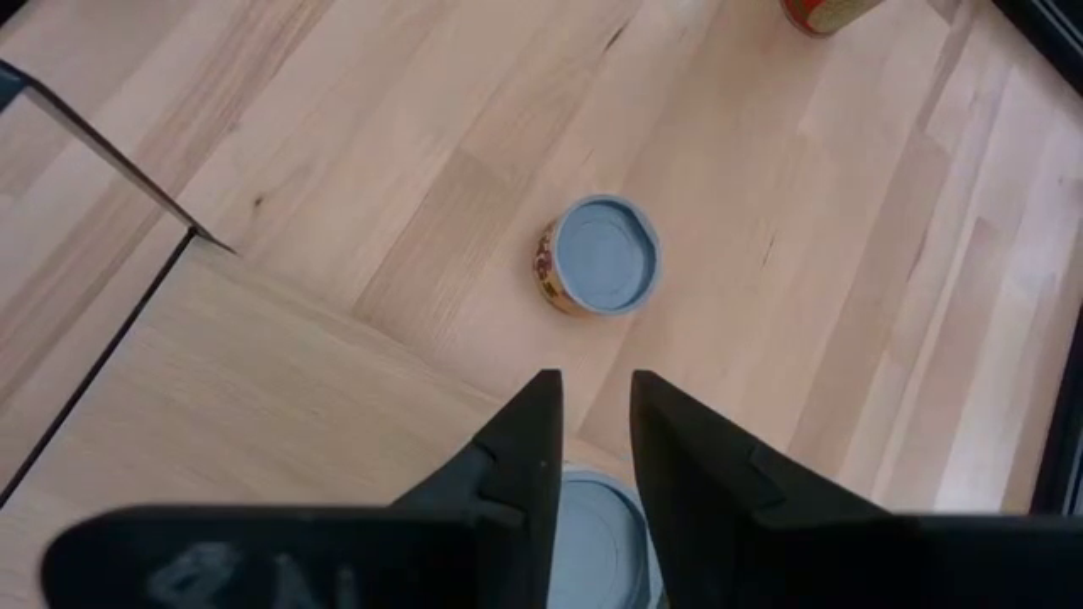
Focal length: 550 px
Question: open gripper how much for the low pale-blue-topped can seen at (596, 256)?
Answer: about 6.9 centimeters

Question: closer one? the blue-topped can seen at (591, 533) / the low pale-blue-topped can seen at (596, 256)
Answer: the blue-topped can

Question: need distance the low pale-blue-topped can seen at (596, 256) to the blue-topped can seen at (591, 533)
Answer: about 15.8 centimeters

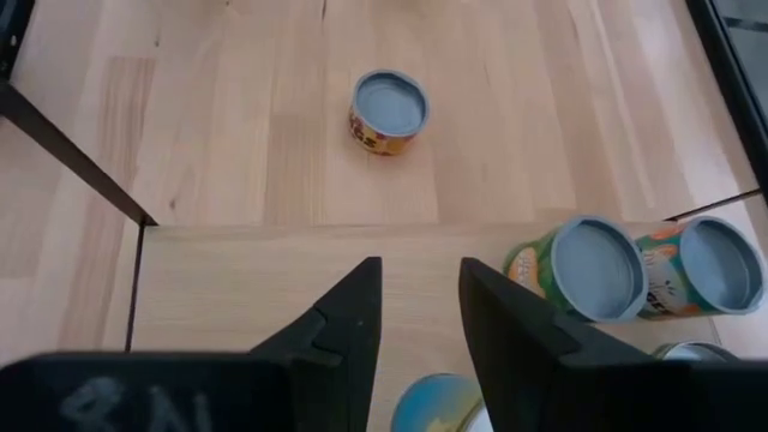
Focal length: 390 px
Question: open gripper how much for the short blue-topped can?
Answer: about 6.3 centimeters

